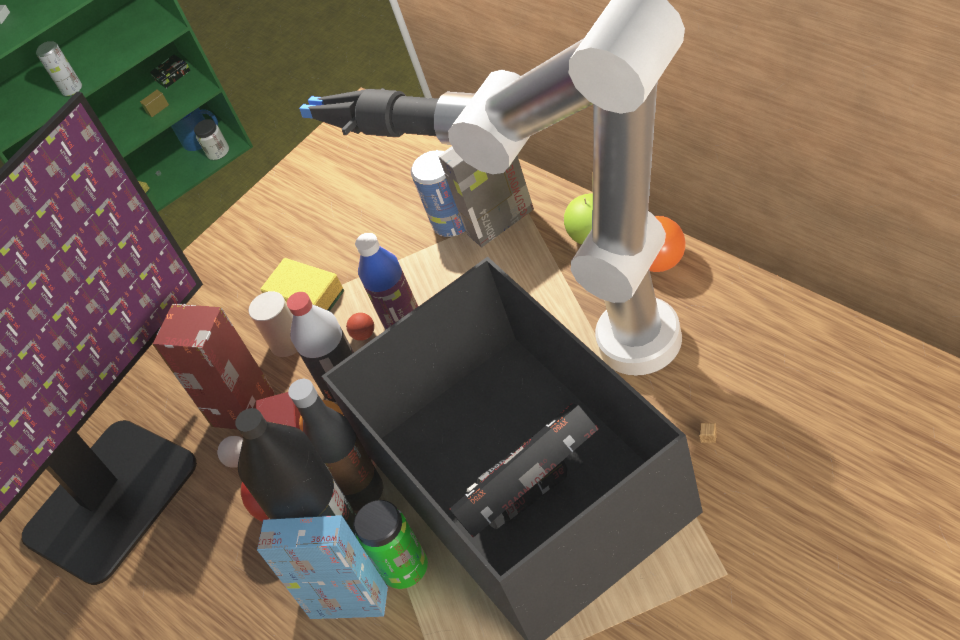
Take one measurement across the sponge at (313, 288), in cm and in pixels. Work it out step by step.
True span ~ 10.9 cm
Edge pixels: (271, 275), (339, 297)
Span in the image = sqrt((339 - 271)**2 + (297 - 275)**2) = 71 px
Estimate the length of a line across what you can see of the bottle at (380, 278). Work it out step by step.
True span ~ 5.5 cm
Edge pixels: (364, 286), (401, 268)
Span in the image = sqrt((401 - 364)**2 + (286 - 268)**2) = 41 px
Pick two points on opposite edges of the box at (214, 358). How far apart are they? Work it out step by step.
True span ~ 9.9 cm
Edge pixels: (181, 383), (241, 340)
Span in the image = sqrt((241 - 181)**2 + (383 - 340)**2) = 74 px
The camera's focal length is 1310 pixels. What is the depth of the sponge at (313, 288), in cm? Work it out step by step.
Depth = focal length * true span / span in the image = 1310 * 10.9 / 71 = 201.1 cm
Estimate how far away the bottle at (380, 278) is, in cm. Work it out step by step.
Depth = focal length * true span / span in the image = 1310 * 5.5 / 41 = 175.7 cm
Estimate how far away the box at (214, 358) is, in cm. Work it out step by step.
Depth = focal length * true span / span in the image = 1310 * 9.9 / 74 = 175.3 cm
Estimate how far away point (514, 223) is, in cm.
193.1
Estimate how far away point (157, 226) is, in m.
1.707
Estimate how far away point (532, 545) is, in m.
1.590
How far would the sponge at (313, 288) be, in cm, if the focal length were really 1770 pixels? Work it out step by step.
Depth = focal length * true span / span in the image = 1770 * 10.9 / 71 = 271.7 cm
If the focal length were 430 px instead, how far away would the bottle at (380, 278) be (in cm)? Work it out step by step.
Depth = focal length * true span / span in the image = 430 * 5.5 / 41 = 57.7 cm
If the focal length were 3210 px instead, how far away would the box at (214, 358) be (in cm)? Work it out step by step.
Depth = focal length * true span / span in the image = 3210 * 9.9 / 74 = 429.4 cm
